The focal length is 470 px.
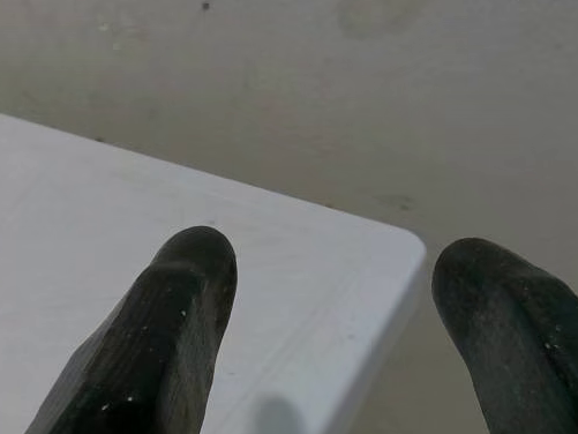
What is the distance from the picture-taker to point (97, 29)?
53.9cm

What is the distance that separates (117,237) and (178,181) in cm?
8.9

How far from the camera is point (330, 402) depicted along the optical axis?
199 mm

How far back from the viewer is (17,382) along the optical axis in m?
0.202

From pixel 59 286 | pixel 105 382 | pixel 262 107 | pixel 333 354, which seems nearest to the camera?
pixel 105 382

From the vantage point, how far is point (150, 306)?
0.068 metres

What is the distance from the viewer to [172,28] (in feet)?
1.603

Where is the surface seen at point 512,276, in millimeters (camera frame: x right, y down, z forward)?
(38, 10, 77)

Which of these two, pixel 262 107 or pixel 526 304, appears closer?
pixel 526 304

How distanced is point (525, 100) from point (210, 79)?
1.006 feet

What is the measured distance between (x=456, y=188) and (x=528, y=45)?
13.0 centimetres

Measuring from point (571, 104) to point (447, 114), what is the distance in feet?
0.305

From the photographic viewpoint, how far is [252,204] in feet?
1.156

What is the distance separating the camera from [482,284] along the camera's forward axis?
8.3 centimetres

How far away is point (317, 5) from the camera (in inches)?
15.94

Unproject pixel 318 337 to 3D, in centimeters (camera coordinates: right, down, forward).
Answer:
(1.5, 6.1, 23.1)

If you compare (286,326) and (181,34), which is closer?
(286,326)
